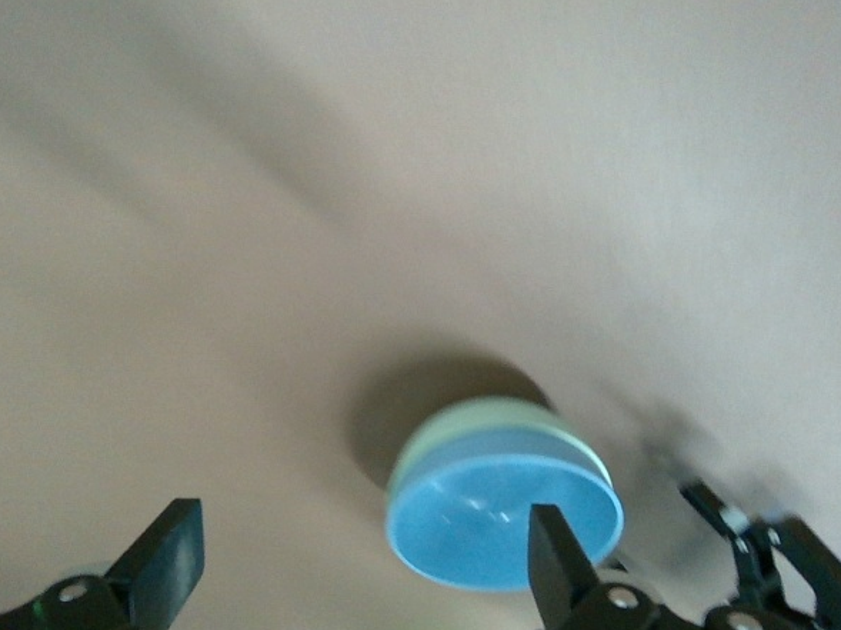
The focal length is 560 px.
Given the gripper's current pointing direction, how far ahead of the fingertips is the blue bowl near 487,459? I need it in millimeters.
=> Roughly 104 millimeters ahead of the tips.
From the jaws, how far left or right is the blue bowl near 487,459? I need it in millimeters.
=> My estimate is 52 millimeters to the right.
